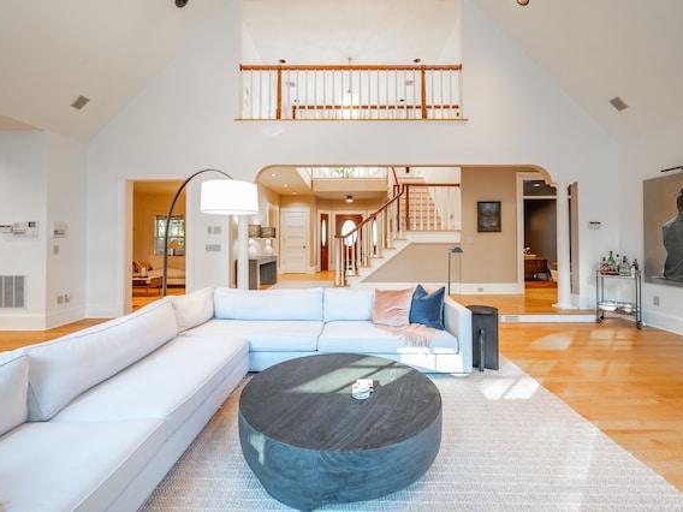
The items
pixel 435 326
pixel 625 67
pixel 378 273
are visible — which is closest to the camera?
pixel 435 326

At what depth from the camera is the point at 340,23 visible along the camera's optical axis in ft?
20.3

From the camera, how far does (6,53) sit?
3.49 meters

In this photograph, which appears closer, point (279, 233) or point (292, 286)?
point (292, 286)

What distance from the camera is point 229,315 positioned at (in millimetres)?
3525

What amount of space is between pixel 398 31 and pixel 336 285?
508cm

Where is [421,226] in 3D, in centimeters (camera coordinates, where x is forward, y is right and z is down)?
(723, 172, -63)

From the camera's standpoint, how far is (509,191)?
7.14 meters

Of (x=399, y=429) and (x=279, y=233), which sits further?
(x=279, y=233)

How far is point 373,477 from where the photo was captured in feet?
4.69

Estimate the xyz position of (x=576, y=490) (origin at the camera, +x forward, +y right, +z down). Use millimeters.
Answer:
(1671, 1166, 1166)

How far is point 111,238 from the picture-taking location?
535cm

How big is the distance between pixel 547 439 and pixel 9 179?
22.0 ft

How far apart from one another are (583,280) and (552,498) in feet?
16.1

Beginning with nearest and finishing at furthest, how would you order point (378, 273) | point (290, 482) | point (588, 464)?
point (290, 482) < point (588, 464) < point (378, 273)

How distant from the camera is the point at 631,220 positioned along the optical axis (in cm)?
520

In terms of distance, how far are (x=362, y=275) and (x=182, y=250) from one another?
17.1 ft

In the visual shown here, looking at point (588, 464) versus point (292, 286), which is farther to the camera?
point (292, 286)

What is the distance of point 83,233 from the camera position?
5.26 meters

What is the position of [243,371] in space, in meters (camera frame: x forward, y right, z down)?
(2.81, -0.82, 0.98)

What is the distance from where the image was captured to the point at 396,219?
23.9 ft

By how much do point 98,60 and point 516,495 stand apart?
6068 mm

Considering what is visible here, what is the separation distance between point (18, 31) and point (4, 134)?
182cm
